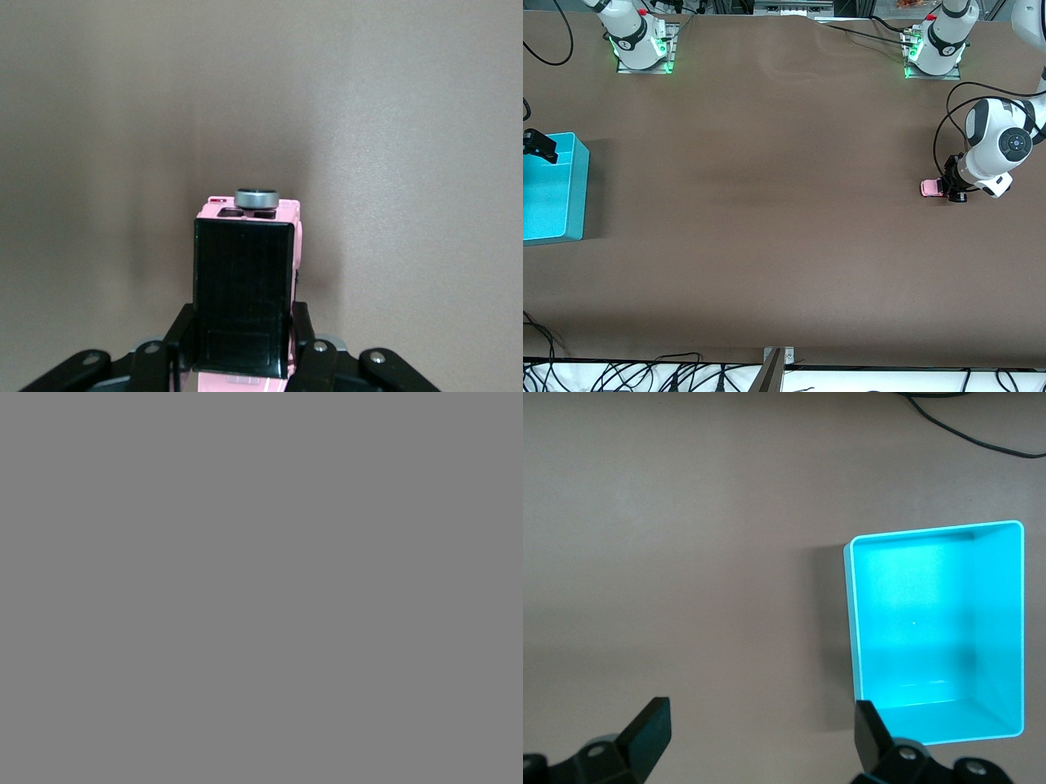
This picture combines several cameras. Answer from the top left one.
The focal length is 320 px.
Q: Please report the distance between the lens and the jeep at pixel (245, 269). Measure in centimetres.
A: Roughly 12.7cm.
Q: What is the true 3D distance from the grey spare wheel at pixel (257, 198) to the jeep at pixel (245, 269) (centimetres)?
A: Roughly 3.1cm in a straight line.
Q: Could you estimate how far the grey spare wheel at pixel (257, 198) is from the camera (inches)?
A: That's 5.4in.
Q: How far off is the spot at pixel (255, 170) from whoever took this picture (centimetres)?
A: The spot at pixel (255, 170) sits about 17.6cm away.
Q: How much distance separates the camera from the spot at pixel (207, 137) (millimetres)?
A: It's roughly 177mm from the lens.
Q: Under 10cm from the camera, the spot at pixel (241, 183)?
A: No
